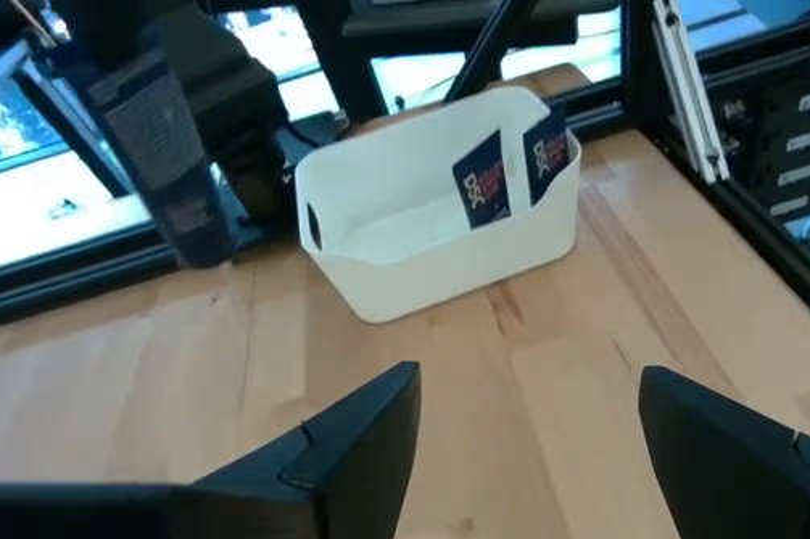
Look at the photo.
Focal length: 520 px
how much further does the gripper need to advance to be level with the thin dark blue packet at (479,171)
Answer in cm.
approx. 24.4 cm
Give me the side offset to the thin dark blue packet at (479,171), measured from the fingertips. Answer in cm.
left: 1.3 cm
